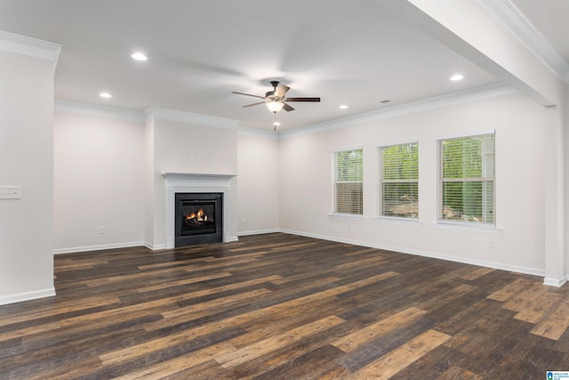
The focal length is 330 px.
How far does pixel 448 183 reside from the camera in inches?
216

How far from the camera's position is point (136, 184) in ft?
21.7

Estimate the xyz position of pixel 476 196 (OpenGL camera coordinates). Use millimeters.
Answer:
(3049, -99, -5148)

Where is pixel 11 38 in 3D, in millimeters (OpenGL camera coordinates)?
(-2803, 1549, -3332)

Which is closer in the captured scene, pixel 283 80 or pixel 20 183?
pixel 20 183

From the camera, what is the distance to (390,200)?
635cm

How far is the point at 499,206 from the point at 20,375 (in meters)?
5.70

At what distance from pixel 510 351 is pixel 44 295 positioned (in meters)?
4.42

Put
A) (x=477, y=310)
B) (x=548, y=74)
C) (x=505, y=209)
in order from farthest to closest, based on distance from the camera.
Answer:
(x=505, y=209), (x=548, y=74), (x=477, y=310)

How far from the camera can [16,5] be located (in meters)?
2.80

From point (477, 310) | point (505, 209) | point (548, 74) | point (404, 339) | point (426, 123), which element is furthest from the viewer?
point (426, 123)

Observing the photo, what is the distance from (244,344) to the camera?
2479 mm

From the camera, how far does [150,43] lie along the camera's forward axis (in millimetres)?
3514

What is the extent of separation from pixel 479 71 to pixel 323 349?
4.01 meters

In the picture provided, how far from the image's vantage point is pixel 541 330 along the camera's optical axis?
2762mm

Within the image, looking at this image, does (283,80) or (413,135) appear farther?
(413,135)

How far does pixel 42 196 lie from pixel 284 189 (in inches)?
228

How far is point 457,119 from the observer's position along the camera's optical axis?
17.4ft

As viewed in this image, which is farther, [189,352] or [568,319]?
[568,319]

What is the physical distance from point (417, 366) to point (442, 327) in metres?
0.78

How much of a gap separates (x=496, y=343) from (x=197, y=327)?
94.5 inches

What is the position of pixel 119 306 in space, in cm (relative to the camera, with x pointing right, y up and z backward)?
(-166, -118, -328)

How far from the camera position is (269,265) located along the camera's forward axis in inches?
197
